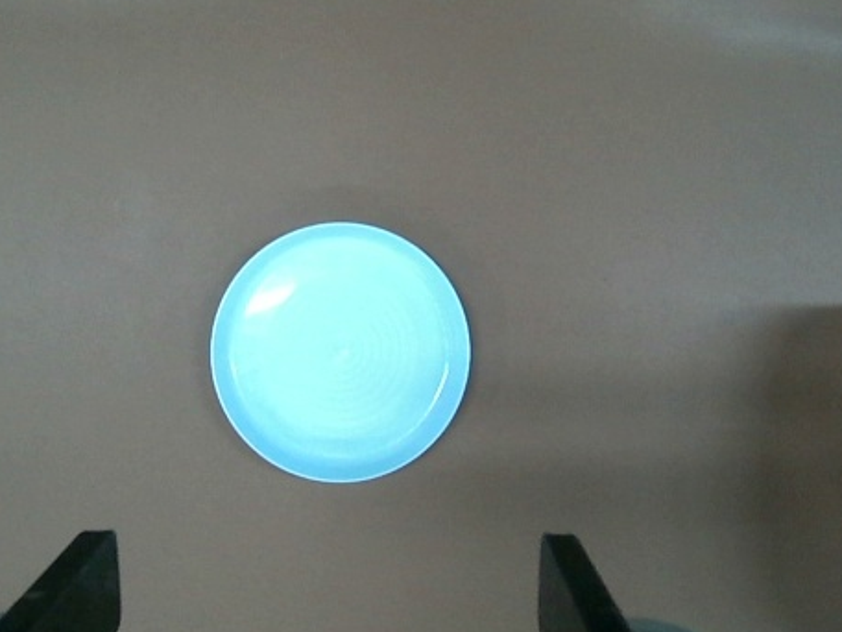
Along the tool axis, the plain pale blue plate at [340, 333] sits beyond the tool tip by 36.4cm.
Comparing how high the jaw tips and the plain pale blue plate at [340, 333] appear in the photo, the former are lower.
